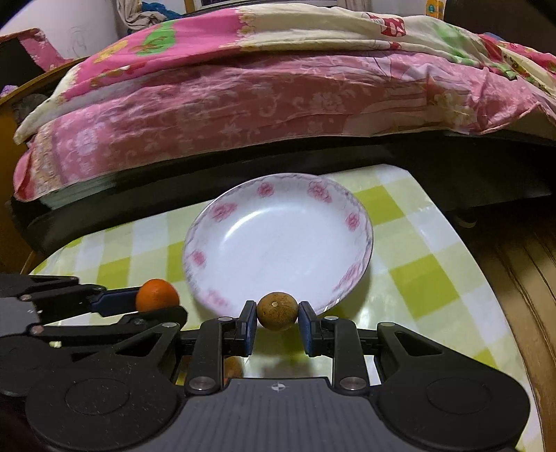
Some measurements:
How far into the scene is the brown fruit at x=277, y=310, counting from the camera? Answer: 13.4 cm.
How far does the camera sit from the spot at pixel x=265, y=261? Answer: 26.1 cm.
For this image, determine the depth of the spot at pixel x=389, y=99. Answer: 27.5 cm.
Camera-to-spot at pixel x=338, y=136 range? Answer: 31.0 cm.
Looking at this photo, what's the depth of the spot at pixel x=470, y=88? Answer: 25.9 cm.
Can you tell how far the spot at pixel x=210, y=73 is from the camera? Answer: 26.0 cm.
